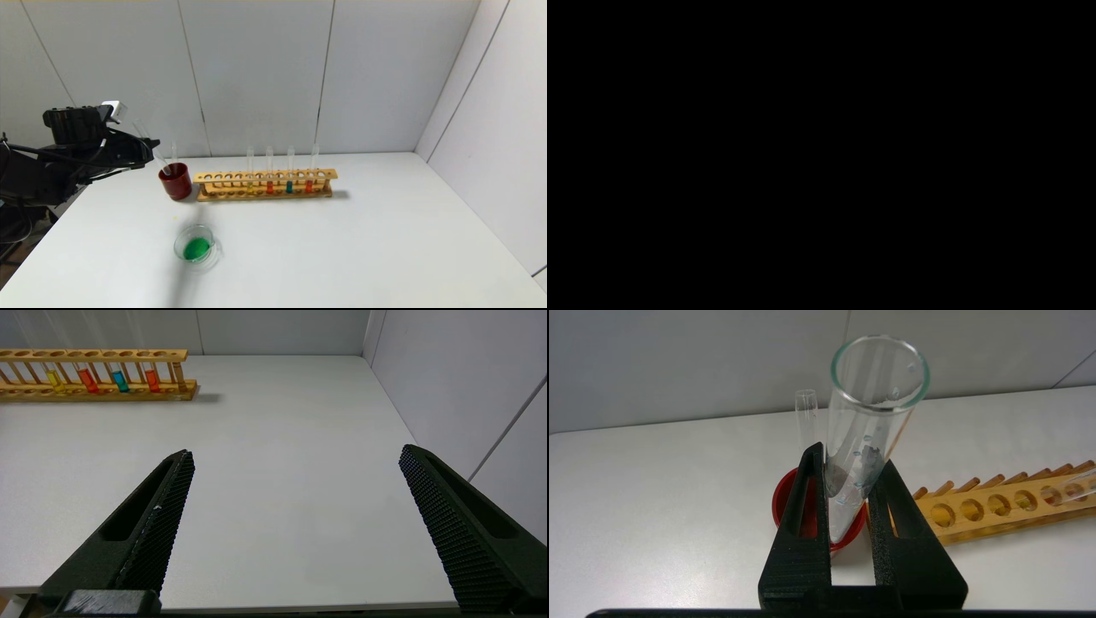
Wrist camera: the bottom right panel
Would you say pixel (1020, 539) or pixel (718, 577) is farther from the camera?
pixel (1020, 539)
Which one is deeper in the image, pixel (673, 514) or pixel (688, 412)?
pixel (688, 412)
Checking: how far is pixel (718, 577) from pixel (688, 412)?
approx. 21.6 centimeters
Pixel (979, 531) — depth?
approx. 32.6 centimeters
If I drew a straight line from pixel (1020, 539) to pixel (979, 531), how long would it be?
approx. 6.0 centimeters
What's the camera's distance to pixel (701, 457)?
approx. 35.5 centimeters
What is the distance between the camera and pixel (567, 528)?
approx. 30.0 centimeters
